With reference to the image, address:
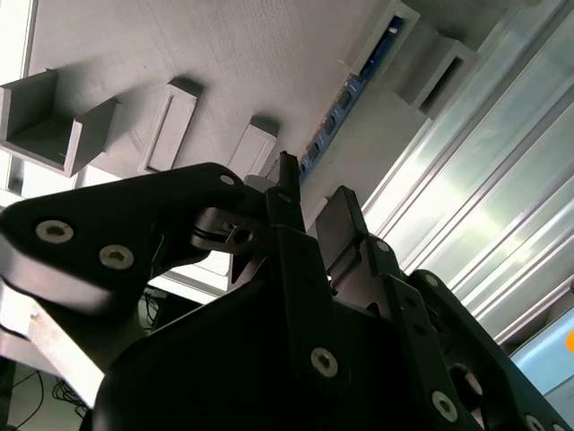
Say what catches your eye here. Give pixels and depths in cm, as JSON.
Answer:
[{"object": "slim strip", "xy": [348, 91], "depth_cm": 18.5}]

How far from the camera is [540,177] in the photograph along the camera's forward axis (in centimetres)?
22.9

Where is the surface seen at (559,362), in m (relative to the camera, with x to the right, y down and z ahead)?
(0.216, 0.118, 0.278)

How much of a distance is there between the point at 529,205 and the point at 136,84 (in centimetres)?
26.1

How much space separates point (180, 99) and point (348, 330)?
0.153 m

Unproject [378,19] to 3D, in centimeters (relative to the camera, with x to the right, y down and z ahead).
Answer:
(4.2, -8.9, 16.1)

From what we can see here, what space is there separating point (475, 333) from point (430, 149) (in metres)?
0.143

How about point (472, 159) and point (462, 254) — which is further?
point (462, 254)

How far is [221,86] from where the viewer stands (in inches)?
7.65

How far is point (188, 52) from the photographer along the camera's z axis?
0.185 m

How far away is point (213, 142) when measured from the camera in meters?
0.211

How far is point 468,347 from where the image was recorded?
100mm

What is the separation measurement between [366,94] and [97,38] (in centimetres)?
14.5

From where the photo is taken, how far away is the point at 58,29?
0.181 metres

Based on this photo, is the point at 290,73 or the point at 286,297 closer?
the point at 286,297

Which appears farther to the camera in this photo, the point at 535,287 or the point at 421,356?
the point at 535,287

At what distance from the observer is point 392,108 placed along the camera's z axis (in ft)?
0.657

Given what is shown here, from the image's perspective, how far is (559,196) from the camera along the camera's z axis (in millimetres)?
237
